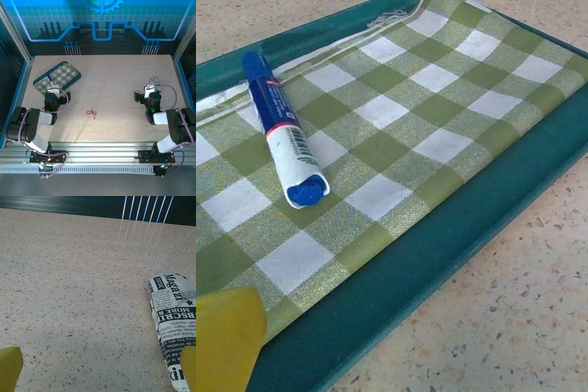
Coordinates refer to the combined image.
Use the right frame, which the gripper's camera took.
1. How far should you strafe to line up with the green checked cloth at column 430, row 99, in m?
0.018 metres to the left.
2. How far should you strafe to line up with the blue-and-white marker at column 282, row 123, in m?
0.093 metres to the left.
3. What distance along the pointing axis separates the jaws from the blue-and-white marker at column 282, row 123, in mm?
About 125 millimetres along the axis.
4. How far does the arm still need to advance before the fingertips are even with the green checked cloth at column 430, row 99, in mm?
174 millimetres from the fingertips.
